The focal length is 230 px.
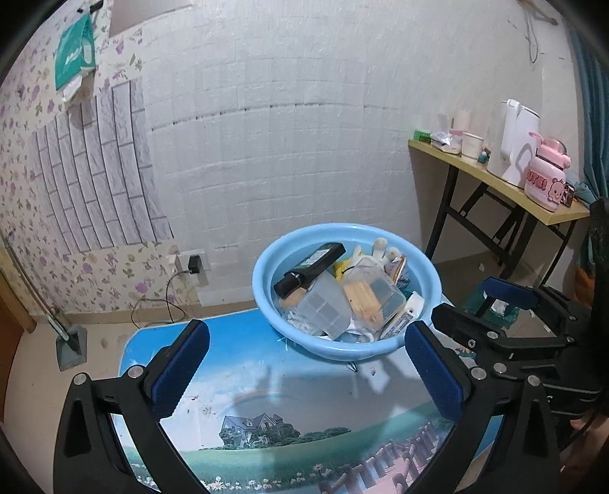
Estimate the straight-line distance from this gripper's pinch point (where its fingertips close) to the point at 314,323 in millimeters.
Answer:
139

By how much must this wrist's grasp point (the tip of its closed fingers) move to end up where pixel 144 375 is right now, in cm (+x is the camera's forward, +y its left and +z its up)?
(-7.1, 5.7, -0.8)

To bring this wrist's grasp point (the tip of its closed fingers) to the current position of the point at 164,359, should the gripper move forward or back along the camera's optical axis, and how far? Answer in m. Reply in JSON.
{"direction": "back", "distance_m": 0.061}

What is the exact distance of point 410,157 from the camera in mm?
777

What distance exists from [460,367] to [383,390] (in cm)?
23.7

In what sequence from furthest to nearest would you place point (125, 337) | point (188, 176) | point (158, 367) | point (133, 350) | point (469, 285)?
point (469, 285) → point (125, 337) → point (188, 176) → point (133, 350) → point (158, 367)

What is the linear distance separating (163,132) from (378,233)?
672mm

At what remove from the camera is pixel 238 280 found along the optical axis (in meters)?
0.95

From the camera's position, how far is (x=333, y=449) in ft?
0.63

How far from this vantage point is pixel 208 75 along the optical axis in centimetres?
47.8

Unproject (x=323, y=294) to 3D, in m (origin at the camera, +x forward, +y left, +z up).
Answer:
(0.271, -0.021, -0.047)

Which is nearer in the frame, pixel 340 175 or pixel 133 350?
pixel 133 350

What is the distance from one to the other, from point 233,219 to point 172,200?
0.744ft

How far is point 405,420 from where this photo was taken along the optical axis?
0.699 ft

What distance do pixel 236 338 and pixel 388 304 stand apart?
0.735ft

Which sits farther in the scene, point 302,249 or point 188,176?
point 188,176

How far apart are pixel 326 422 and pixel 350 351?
0.354 ft

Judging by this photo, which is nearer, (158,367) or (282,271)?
(158,367)

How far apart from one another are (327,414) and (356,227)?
0.984ft

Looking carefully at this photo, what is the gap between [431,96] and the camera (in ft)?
2.07

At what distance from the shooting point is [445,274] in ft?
3.90

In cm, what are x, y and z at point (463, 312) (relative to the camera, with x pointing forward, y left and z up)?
(11.6, -9.6, -3.5)

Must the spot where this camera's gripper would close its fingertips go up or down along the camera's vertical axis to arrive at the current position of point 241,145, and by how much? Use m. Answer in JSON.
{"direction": "up", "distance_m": 0.367}

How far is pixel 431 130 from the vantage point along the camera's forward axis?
0.72 metres

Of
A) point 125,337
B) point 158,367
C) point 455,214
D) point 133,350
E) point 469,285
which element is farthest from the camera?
point 469,285

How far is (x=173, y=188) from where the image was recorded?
2.161 ft

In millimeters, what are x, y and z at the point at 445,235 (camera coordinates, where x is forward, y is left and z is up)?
(1083, -743, 100)
